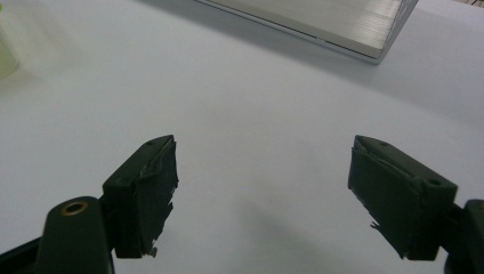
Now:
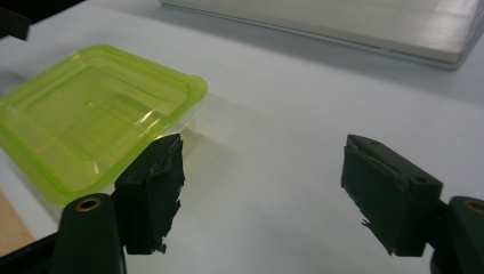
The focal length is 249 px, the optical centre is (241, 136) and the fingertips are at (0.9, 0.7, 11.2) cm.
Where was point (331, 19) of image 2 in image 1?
[273, 4]
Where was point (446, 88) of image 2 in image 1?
[371, 81]
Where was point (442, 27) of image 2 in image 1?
[369, 25]
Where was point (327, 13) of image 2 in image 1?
out of view
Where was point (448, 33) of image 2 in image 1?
[373, 31]
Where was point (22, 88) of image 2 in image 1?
out of view
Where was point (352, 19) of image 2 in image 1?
[292, 7]
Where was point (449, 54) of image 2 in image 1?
[373, 49]
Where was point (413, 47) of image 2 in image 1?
[345, 40]
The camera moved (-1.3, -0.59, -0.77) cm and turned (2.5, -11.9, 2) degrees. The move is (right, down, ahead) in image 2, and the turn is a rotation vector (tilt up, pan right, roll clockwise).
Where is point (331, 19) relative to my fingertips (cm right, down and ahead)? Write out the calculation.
Same point in image 1: (273, 4)
Lens distortion: small
Without the rotation = (273, 4) rotated by (-2.5, 11.9, -2) degrees = (322, 10)
Disparity in x = 322 - 331 = -9 px, too small to triangulate
Estimated depth ≈ 26.8 cm
Right of the camera ≈ 9.8 cm
Down from the camera ≈ -12.7 cm
From the fingertips = (right, down, depth) - fingertips = (9.8, -12.7, 26.8) - (0.9, 0.7, 11.2) = (8.9, -13.4, 15.6) cm
Would closing now pinch that exact spot? no
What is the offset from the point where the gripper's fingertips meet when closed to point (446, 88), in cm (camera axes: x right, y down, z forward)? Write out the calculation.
Same point in image 1: (371, 81)
Lens distortion: small
Without the rotation = (371, 81) rotated by (-2.5, 11.9, -2) degrees = (442, 79)
Disparity in y = 79 - 88 = -9 px, too small to triangulate
Estimated depth ≈ 20.1 cm
Right of the camera ≈ 16.8 cm
Down from the camera ≈ -3.9 cm
From the fingertips = (right, down, depth) - fingertips = (16.8, -3.9, 20.1) - (0.9, 0.7, 11.2) = (15.9, -4.6, 8.9) cm
Would closing now pinch that exact spot? no
